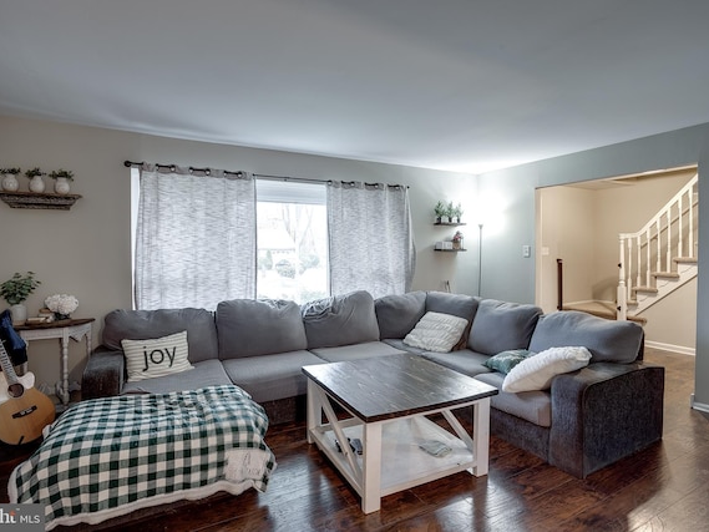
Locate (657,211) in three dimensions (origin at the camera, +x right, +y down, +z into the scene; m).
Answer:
(4.33, -0.78, 5.62)

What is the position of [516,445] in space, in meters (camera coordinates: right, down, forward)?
(1.04, 1.15, 2.53)

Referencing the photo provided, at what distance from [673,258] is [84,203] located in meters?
6.45

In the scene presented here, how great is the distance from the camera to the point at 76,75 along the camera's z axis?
225cm

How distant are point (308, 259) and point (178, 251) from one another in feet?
4.08

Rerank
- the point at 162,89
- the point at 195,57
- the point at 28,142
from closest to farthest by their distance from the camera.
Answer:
the point at 195,57 < the point at 162,89 < the point at 28,142

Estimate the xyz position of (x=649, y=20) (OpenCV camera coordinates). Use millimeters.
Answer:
(1258, -1046, 1677)

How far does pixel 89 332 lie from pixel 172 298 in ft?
2.12

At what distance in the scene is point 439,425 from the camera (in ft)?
9.26

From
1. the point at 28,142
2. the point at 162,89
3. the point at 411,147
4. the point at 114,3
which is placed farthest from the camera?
the point at 411,147

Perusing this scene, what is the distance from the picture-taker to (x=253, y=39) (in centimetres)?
187

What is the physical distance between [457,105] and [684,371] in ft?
12.2

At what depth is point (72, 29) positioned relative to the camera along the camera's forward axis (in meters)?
1.79

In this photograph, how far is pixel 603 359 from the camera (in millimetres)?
2499

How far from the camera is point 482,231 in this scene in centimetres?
505

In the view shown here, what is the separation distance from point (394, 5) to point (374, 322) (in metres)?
2.78

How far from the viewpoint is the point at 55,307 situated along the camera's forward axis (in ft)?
9.59

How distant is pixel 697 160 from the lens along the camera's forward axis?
3.08 meters

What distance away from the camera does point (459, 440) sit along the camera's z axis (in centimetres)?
244

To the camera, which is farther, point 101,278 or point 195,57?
point 101,278

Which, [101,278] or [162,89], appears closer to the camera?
[162,89]

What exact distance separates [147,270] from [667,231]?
6.16 m

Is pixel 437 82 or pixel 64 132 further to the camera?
pixel 64 132
